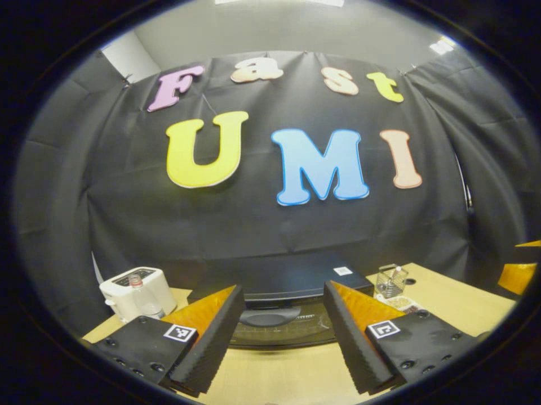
If I'm looking through this camera, how far away is the electric oven near (278, 315)? Report lengths in inches. 9.5
If I'm looking through this camera, how far away is the surface at (190, 198)? Report lengths in inches. 24.9
If I'm looking through this camera, how far away is the surface at (319, 259)? Report lengths in inches. 17.2
If I'm looking through this camera, how far away is the surface at (244, 113)? Report lengths in inches. 26.1
If I'm looking through this camera, how far away is the surface at (207, 179)? Report lengths in inches. 24.6
If I'm looking through this camera, how far away is the surface at (261, 196)? Report lengths in inches. 25.0
From this vantage point, how far off is the surface at (266, 211)? Report lengths in inches. 24.8
camera to the surface at (410, 169) distance pls
Report lengths in inches. 24.6
